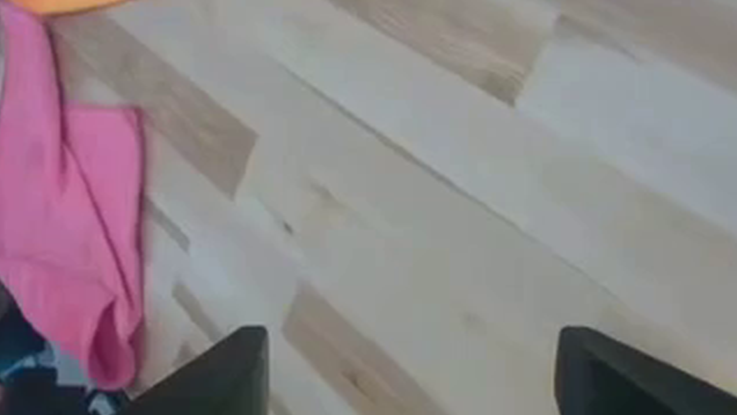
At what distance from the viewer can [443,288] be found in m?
0.355

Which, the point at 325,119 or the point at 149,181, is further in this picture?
the point at 149,181

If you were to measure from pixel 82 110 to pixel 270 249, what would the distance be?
0.767 ft

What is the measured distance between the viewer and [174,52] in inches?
19.57

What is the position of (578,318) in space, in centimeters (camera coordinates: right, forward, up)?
(8.6, 31.1, -4.6)

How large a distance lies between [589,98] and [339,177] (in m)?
0.142

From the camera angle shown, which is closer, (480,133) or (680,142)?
(680,142)

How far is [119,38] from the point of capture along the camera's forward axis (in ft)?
1.783

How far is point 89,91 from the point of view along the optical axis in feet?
1.887

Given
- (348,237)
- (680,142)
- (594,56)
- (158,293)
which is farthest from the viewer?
(158,293)

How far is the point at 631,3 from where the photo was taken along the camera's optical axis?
0.974ft

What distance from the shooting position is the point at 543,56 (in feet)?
1.054

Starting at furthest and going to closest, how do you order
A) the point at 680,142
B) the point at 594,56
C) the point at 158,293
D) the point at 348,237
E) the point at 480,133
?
1. the point at 158,293
2. the point at 348,237
3. the point at 480,133
4. the point at 594,56
5. the point at 680,142

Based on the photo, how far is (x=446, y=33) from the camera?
1.160 feet

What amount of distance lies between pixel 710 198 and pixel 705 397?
8.54 inches

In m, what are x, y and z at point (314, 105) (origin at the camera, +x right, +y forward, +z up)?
(-0.030, 0.411, 0.055)

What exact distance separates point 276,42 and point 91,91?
214 mm

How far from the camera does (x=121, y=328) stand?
0.518m

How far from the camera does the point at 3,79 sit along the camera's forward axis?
647 millimetres

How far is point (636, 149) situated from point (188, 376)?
9.75 inches

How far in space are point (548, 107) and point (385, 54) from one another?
0.095 m

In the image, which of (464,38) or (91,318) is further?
(91,318)

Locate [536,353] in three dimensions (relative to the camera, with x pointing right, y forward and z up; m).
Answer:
(0.072, 0.323, -0.062)
